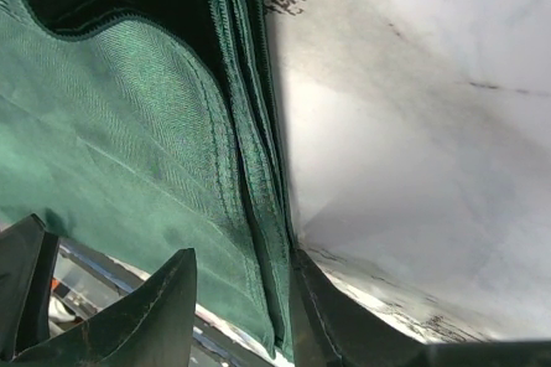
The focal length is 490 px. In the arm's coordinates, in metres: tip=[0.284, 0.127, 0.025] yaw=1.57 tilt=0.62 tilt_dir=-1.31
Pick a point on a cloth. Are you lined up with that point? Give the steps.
Cloth: at (97, 1)
Spot straight below the gripper: (257, 238)
Offset right in the image ≈ -0.035 m
Offset up in the image ≈ 0.074 m
Image right, in the arm's axes = (cos(yaw), sin(yaw)) = (cos(1.57), sin(1.57)) = (0.001, 1.000)
Image up, in the arm's axes = (-sin(yaw), cos(yaw)) = (-1.000, 0.001)
Move = offset right * image right + offset up * image up = -0.035 * (0.001, 1.000) + 0.074 * (-1.000, 0.001) = (-0.074, -0.035) m
Goal = tip + move = (0.284, 0.127) + (-0.074, -0.035) = (0.210, 0.092) m
Length of the move = sqrt((-0.074)^2 + (-0.035)^2) = 0.082 m
Lined up (within 0.02 m)? 0.082 >= 0.02, so no
